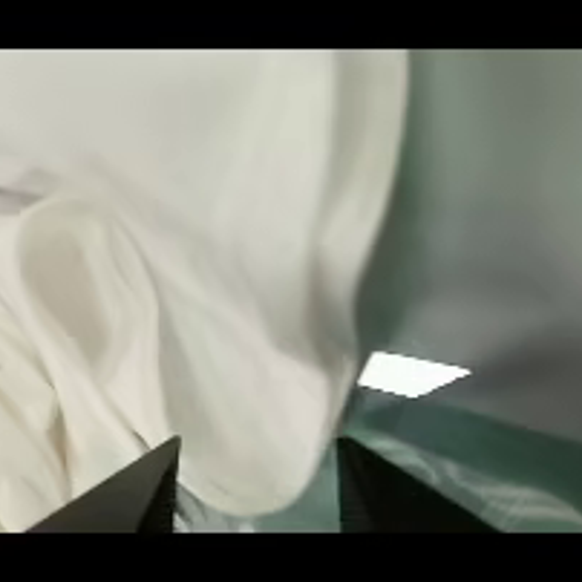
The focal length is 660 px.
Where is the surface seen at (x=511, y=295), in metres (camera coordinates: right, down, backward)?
(0.039, 0.001, -0.120)

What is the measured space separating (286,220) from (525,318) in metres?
0.055

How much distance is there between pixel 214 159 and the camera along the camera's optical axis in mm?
155

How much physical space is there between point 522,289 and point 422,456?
0.185 feet

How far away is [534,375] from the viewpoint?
125mm

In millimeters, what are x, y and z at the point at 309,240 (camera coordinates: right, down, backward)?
(4, -11, -146)

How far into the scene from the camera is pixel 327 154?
0.132 m

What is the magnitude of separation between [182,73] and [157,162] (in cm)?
2.8

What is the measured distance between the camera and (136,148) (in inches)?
6.78

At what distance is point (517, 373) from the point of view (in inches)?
5.02

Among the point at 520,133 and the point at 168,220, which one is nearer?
the point at 520,133

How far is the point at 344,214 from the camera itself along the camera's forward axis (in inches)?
5.38

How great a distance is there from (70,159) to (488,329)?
13.2 centimetres

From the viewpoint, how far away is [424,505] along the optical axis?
0.469 ft

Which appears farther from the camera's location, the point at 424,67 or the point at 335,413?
the point at 335,413

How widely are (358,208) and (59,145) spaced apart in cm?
10.7

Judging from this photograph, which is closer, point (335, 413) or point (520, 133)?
point (520, 133)

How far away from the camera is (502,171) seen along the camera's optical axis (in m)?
0.109

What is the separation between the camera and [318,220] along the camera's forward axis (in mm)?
142

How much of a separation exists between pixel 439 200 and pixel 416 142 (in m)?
0.011

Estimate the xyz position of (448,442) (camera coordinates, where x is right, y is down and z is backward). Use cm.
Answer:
(3.5, 3.4, -14.9)
